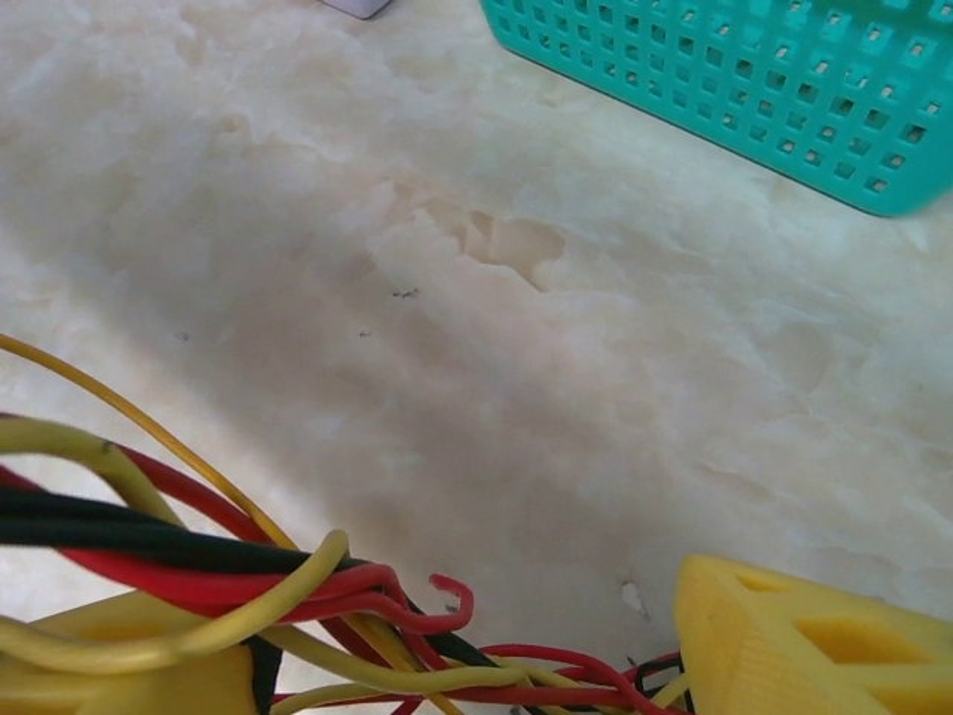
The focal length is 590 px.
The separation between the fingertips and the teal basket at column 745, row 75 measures 18.4 cm.
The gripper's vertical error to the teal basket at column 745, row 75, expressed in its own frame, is 7.5 cm up.
